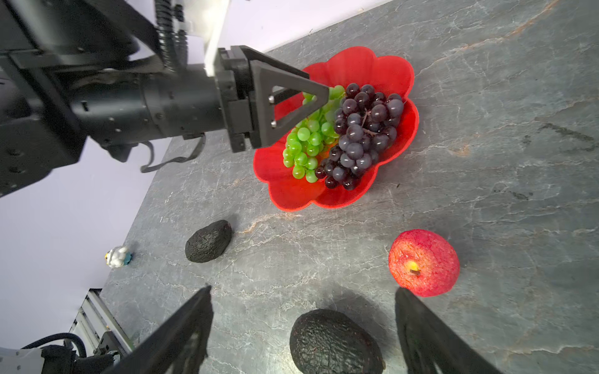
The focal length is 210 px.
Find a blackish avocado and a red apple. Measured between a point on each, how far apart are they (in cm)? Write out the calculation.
Blackish avocado: pixel (331, 346), depth ≈ 19.2 cm
Red apple: pixel (423, 257), depth ≈ 18.0 cm
Difference across the image ≈ 11.1 cm
Depth difference = 19.2 - 18.0 = 1.2 cm
Total distance = √(difference across the image² + depth difference²) = √(11.1² + 1.2²) = 11.2 cm
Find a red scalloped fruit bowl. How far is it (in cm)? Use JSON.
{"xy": [354, 66], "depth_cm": 33.1}
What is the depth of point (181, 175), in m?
0.585
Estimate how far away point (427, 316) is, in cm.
7.4
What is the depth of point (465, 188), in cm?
22.6
